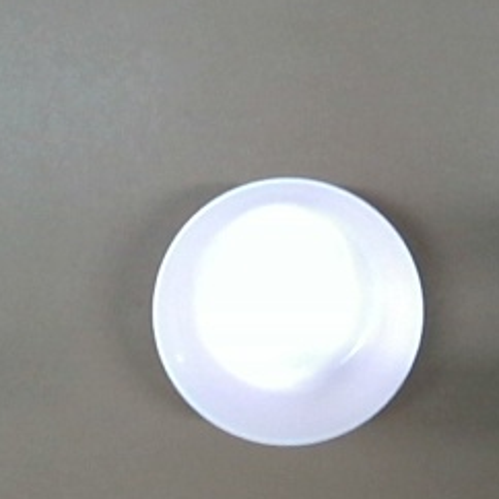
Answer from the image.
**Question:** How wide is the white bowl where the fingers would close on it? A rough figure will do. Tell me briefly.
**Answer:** Something like 0.12 m.

